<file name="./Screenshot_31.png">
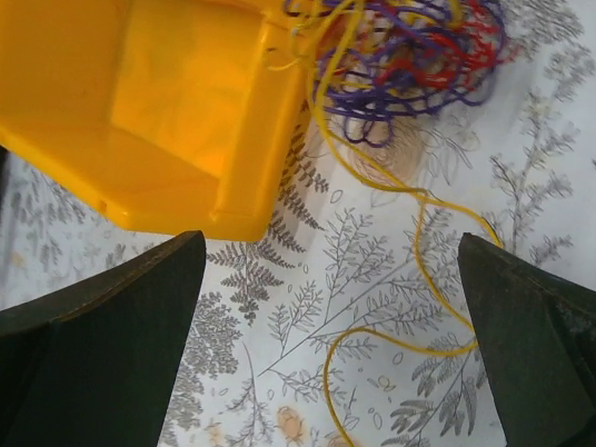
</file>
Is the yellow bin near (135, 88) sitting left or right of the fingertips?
left

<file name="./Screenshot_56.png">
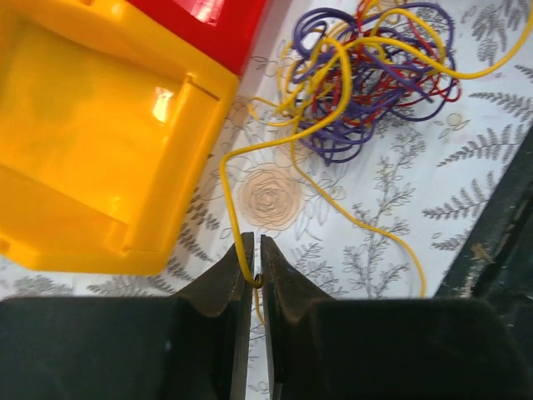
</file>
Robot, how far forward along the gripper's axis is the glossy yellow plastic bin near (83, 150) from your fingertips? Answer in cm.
8

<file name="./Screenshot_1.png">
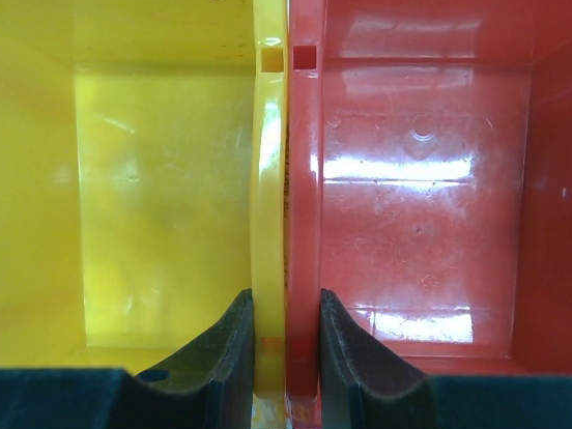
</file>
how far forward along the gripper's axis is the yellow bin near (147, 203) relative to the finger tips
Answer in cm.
7

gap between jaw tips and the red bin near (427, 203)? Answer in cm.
9

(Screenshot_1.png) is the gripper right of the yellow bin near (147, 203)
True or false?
True.

